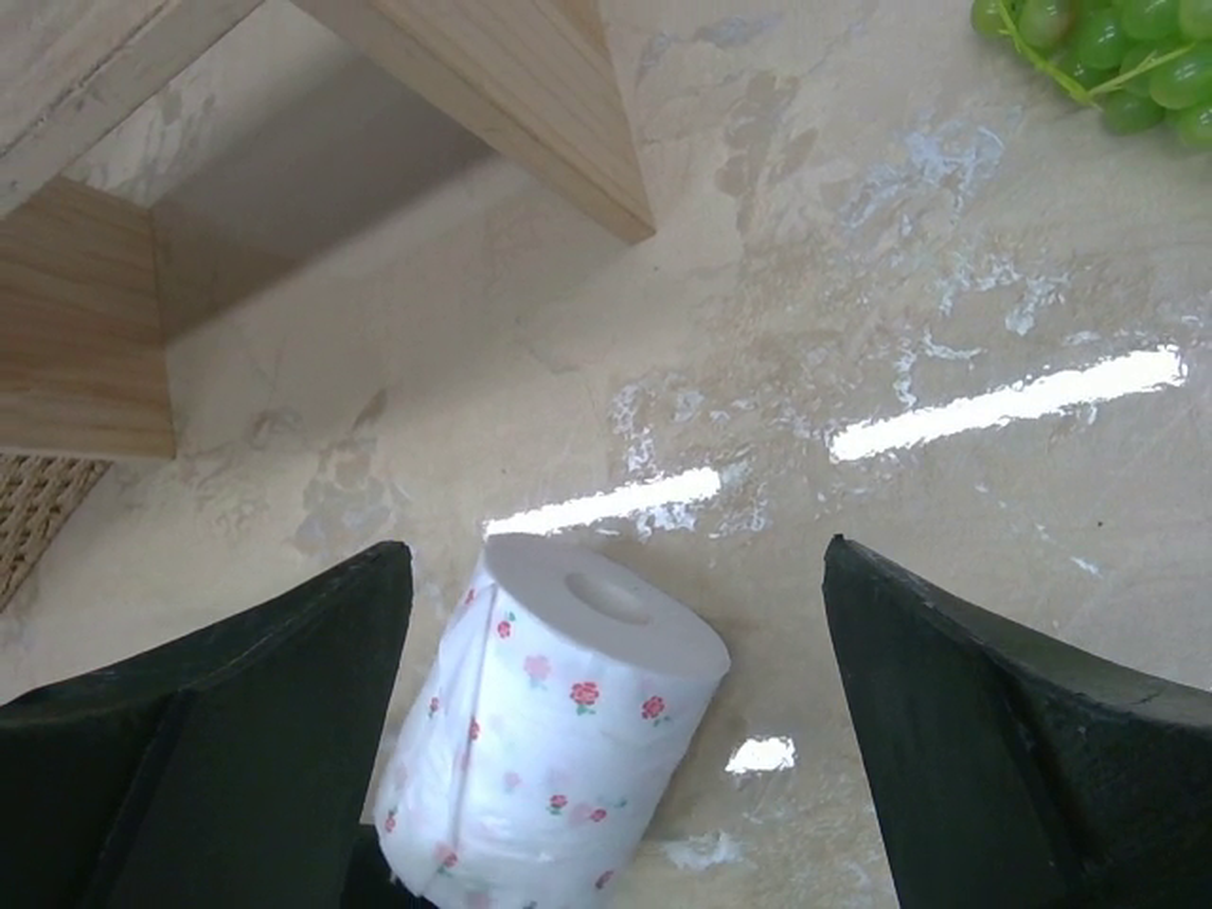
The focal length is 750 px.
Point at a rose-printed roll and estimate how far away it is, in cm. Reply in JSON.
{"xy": [559, 730], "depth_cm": 24.7}
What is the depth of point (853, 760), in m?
0.30
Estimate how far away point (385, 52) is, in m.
0.21
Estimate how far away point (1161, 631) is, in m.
0.26
